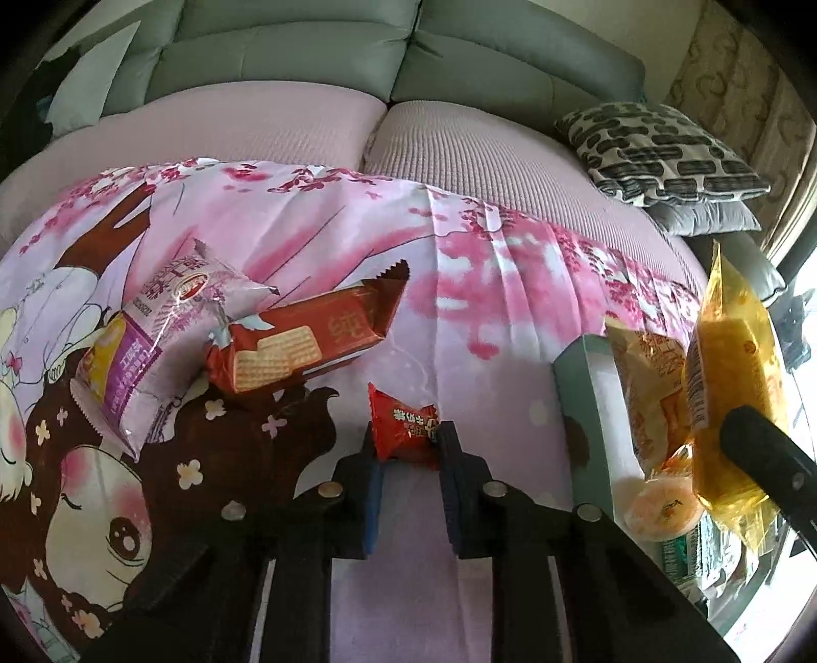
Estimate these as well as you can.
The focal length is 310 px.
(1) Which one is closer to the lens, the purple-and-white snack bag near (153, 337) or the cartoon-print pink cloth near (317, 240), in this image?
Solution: The purple-and-white snack bag
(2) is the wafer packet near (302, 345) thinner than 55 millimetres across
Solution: Yes
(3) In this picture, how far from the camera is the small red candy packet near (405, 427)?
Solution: Approx. 109 millimetres
